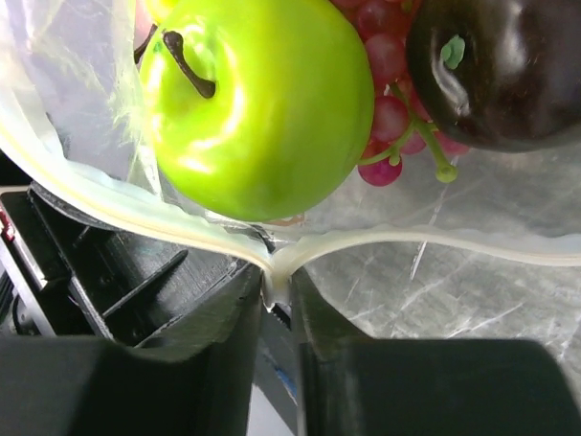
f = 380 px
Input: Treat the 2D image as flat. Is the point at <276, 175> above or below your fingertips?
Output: above
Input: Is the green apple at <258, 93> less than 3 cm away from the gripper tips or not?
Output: no
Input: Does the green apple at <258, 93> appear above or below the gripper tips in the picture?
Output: above
